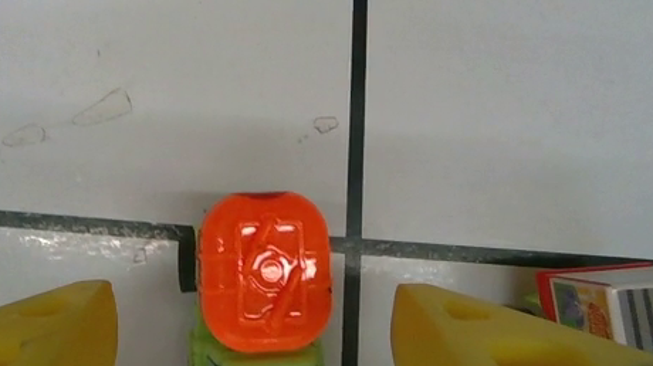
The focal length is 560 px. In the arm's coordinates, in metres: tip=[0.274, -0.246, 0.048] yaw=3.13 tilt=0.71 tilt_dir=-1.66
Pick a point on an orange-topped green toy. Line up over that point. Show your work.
Orange-topped green toy: at (264, 273)
Going straight down, the gripper lands at: (250, 305)
Offset right in the picture: about 0.003 m
Offset up in the picture: about 0.006 m
Picture right, in the arm's axes = (cos(yaw), sin(yaw)) = (cos(3.13), sin(3.13)) = (-1.000, 0.012)
Picture up, in the arm's axes = (-sin(yaw), cos(yaw)) = (-0.012, -1.000)
Move = offset right * picture right + offset up * picture up = 0.003 * (-1.000, 0.012) + 0.006 * (-0.012, -1.000) = (-0.003, -0.006) m
New position = tip + move = (0.274, -0.246) + (-0.003, -0.006) = (0.271, -0.252) m
Length of the move = sqrt((-0.003)^2 + (-0.006)^2) = 0.007 m
Already lined up (within 0.02 m)? 0.007 < 0.02, so yes
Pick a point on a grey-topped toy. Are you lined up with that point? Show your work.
Grey-topped toy: at (632, 301)
Going straight down, the gripper lands at: (250, 305)
Offset right in the picture: about 0.070 m
Offset up in the picture: about 0.001 m
Picture right, in the arm's axes = (cos(yaw), sin(yaw)) = (cos(3.13), sin(3.13)) = (-1.000, 0.012)
Picture up, in the arm's axes = (-sin(yaw), cos(yaw)) = (-0.012, -1.000)
Move = offset right * picture right + offset up * picture up = 0.070 * (-1.000, 0.012) + 0.001 * (-0.012, -1.000) = (-0.070, 0.000) m
New position = tip + move = (0.274, -0.246) + (-0.070, 0.000) = (0.204, -0.246) m
Length of the move = sqrt((-0.070)^2 + 0.000^2) = 0.070 m
Lined up (within 0.02 m)? 0.070 >= 0.02, so no
